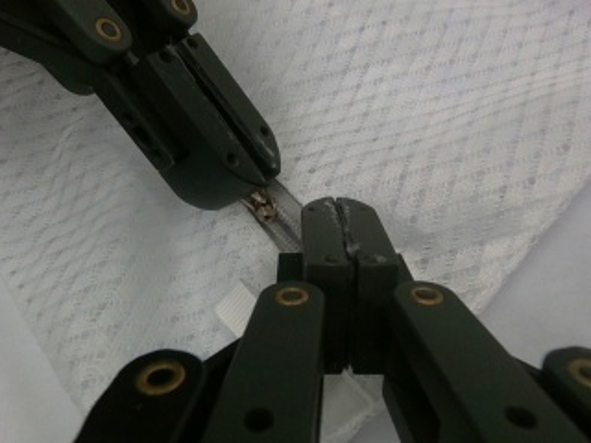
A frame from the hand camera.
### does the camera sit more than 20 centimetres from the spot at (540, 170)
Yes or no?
No

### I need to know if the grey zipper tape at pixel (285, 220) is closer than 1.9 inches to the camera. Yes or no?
No

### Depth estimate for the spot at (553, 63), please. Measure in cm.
About 12.4 centimetres

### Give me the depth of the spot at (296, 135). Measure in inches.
About 5.1 inches

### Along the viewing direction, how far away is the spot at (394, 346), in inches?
About 2.8 inches

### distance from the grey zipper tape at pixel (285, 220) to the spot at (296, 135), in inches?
About 1.3 inches

